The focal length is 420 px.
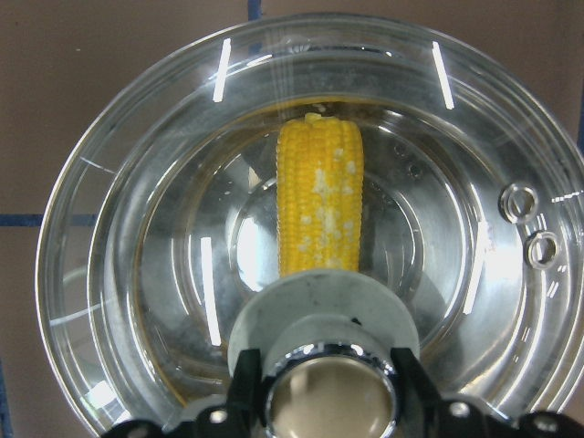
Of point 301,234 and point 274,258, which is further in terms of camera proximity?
point 274,258

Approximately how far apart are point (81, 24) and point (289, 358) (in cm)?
30.6

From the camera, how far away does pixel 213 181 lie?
26.9 centimetres

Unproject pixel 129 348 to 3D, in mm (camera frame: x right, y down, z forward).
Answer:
(-82, 65, 212)

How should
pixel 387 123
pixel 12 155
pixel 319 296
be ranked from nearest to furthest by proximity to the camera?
pixel 319 296 < pixel 387 123 < pixel 12 155

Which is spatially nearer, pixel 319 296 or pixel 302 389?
pixel 302 389

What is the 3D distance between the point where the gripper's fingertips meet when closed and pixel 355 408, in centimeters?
3.1

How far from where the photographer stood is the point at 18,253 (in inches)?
13.93

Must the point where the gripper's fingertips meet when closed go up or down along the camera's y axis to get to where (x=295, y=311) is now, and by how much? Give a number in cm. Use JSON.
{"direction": "up", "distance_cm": 2.4}

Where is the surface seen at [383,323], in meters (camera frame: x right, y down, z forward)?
(0.033, 0.038, 0.155)

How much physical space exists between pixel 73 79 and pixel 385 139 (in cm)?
24.1

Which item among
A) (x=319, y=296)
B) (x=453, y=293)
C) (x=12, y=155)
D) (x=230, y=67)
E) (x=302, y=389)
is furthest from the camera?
(x=12, y=155)

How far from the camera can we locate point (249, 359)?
0.479ft

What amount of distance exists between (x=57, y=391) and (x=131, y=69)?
0.943ft

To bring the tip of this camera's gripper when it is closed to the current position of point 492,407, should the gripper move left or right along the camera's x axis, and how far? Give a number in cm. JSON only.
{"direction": "right", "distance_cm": 9.2}

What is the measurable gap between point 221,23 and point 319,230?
7.02 inches

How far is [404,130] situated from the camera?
23.9cm

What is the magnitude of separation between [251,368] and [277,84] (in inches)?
4.97

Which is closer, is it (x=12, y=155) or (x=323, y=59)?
(x=323, y=59)

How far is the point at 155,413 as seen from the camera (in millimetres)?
215

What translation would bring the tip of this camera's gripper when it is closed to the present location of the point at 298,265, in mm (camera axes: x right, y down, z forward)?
(-9, -30, 86)

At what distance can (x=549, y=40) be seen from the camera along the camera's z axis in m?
0.299

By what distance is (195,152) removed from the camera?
0.213m

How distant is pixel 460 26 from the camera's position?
301 millimetres

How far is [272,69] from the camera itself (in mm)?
193

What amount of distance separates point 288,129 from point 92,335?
146 millimetres

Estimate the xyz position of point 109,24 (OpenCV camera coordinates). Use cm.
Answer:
(-13.6, -14.5, 31.4)
